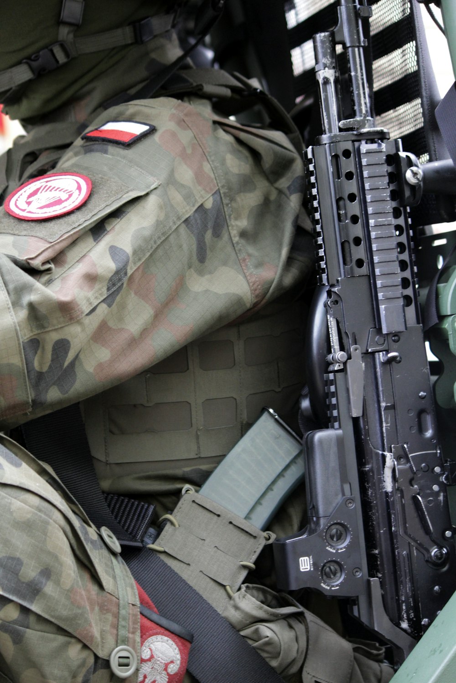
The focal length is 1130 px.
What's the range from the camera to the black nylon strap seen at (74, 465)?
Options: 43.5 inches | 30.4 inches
43.5 inches
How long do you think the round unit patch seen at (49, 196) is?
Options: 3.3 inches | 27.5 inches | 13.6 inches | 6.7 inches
3.3 inches
